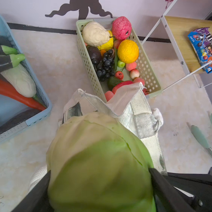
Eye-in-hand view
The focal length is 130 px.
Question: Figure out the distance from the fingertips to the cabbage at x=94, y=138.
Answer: 1.4 inches

